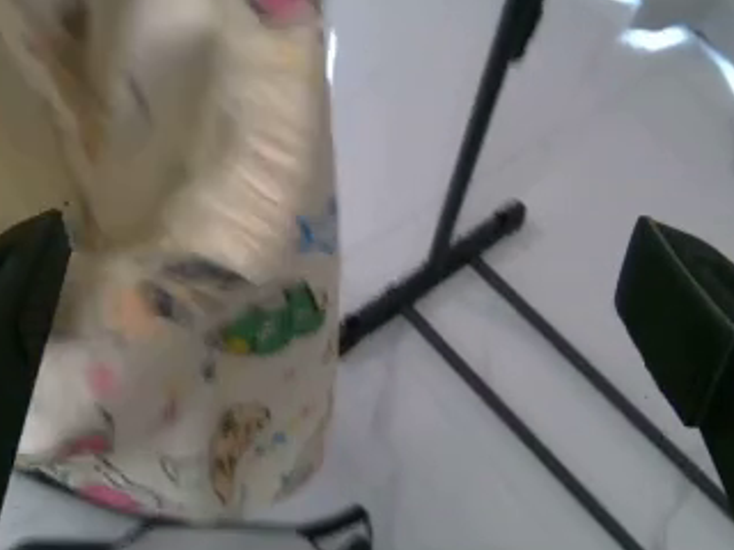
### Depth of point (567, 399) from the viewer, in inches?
Somewhere near 43.3 in.

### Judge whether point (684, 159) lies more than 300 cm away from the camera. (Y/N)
N.

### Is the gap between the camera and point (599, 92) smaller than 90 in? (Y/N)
Y.

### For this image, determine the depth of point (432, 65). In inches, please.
About 54.3 in from the camera.

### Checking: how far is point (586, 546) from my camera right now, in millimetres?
About 1003 mm from the camera.

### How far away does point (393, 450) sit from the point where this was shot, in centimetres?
Estimated at 103.5 cm.

